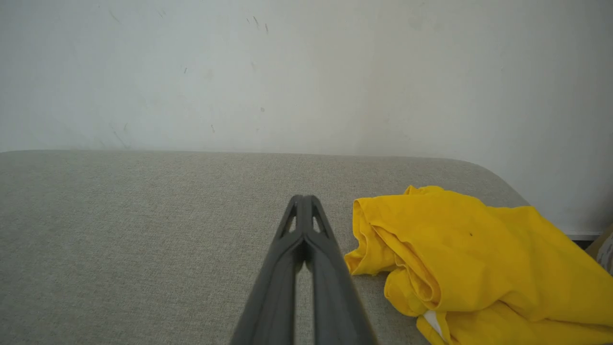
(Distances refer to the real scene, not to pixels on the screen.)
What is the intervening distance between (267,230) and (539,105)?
1.917 ft

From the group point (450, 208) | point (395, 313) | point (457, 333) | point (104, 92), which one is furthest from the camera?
point (104, 92)

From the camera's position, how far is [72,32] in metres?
0.459

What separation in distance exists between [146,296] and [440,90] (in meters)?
0.548

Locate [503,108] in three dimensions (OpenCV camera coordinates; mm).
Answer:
(402, -127, 464)

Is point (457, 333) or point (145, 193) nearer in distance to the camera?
point (457, 333)

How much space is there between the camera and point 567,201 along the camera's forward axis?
0.560 metres

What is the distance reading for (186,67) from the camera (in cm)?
47.9

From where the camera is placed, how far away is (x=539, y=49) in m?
0.404

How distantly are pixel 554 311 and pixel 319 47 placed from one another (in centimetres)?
46.3

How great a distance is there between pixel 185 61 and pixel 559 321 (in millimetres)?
633

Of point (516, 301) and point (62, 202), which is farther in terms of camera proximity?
point (62, 202)

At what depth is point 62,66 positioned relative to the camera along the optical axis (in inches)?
19.68

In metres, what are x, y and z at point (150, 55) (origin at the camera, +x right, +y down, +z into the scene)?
(-0.316, -0.236, 0.472)

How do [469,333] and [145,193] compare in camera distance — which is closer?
[469,333]

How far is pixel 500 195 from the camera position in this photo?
33.3 cm

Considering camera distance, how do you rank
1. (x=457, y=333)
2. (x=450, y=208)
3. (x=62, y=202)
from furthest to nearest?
(x=62, y=202), (x=450, y=208), (x=457, y=333)

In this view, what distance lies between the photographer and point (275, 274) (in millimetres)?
65

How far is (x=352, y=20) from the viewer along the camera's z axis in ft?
1.351

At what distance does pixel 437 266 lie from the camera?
0.561 ft

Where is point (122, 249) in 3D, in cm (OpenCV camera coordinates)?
(-18.1, 7.8, 22.8)

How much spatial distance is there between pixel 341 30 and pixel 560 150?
548 millimetres

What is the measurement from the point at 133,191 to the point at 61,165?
0.215m
